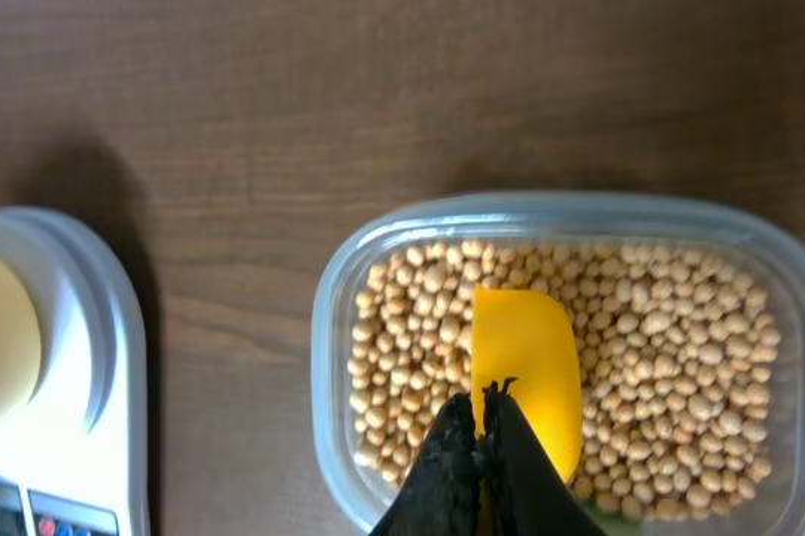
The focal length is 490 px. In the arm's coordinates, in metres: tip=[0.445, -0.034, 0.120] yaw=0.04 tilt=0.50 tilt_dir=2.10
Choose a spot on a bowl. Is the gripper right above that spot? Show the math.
Bowl: pixel (801, 503)
Where the gripper would land: (535, 344)
Gap right in the picture ≈ 0.083 m
Gap up in the picture ≈ -0.030 m
Picture right, in the arm's axes = (cos(yaw), sin(yaw)) = (cos(0.04), sin(0.04)) = (0.999, 0.040)
Picture up, in the arm's axes = (-sin(yaw), cos(yaw)) = (-0.040, 0.999)
Move = gap right × picture right + gap up × picture up = 0.083 × (0.999, 0.040) + (-0.030) × (-0.040, 0.999) = (0.084, -0.027) m
Target = tip + move = (0.445, -0.034) + (0.084, -0.027) = (0.529, -0.061) m
Distance to move = √(0.084² + (-0.027)²) = 0.088 m
Lined up (within 0.02 m)? 0.088 ≥ 0.02, so no
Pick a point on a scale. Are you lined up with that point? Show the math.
Scale: pixel (69, 438)
Where the gripper would land: (535, 344)
Gap right in the picture ≈ -0.244 m
Gap up in the picture ≈ -0.058 m
Picture right, in the arm's axes = (cos(yaw), sin(yaw)) = (cos(0.04), sin(0.04)) = (0.999, 0.040)
Picture up, in the arm's axes = (-sin(yaw), cos(yaw)) = (-0.040, 0.999)
Move = gap right × picture right + gap up × picture up = -0.244 × (0.999, 0.040) + (-0.058) × (-0.040, 0.999) = (-0.241, -0.068) m
Target = tip + move = (0.445, -0.034) + (-0.241, -0.068) = (0.204, -0.102) m
Distance to move = √((-0.241)² + (-0.068)²) = 0.250 m
Lined up (within 0.02 m)? 0.250 ≥ 0.02, so no
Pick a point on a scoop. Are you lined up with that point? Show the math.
Scoop: pixel (15, 329)
Where the gripper would land: (535, 344)
Gap right in the picture ≈ -0.249 m
Gap up in the picture ≈ 0.002 m
Picture right, in the arm's axes = (cos(yaw), sin(yaw)) = (cos(0.04), sin(0.04)) = (0.999, 0.040)
Picture up, in the arm's axes = (-sin(yaw), cos(yaw)) = (-0.040, 0.999)
Move = gap right × picture right + gap up × picture up = -0.249 × (0.999, 0.040) + 0.002 × (-0.040, 0.999) = (-0.249, -0.008) m
Target = tip + move = (0.445, -0.034) + (-0.249, -0.008) = (0.196, -0.042) m
Distance to move = √((-0.249)² + (-0.008)²) = 0.249 m
Lined up (within 0.02 m)? 0.249 ≥ 0.02, so no
